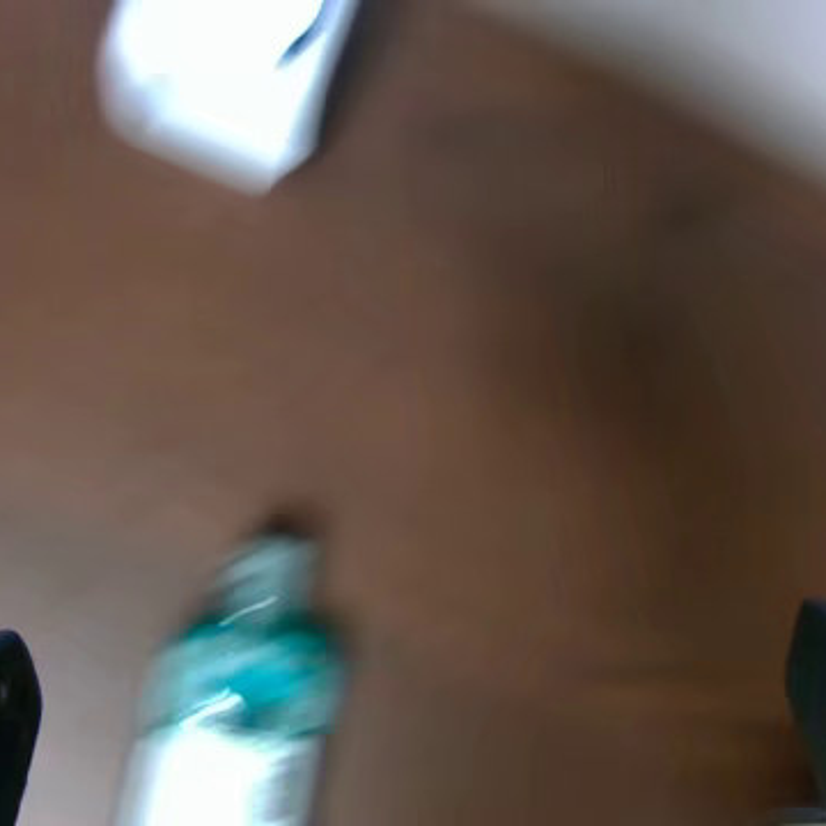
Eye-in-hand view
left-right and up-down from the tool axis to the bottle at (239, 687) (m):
left: 0.065, down: 0.163
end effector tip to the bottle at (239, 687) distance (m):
0.238
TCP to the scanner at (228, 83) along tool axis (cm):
26.9
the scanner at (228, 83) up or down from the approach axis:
up
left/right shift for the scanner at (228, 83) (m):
left: 0.071
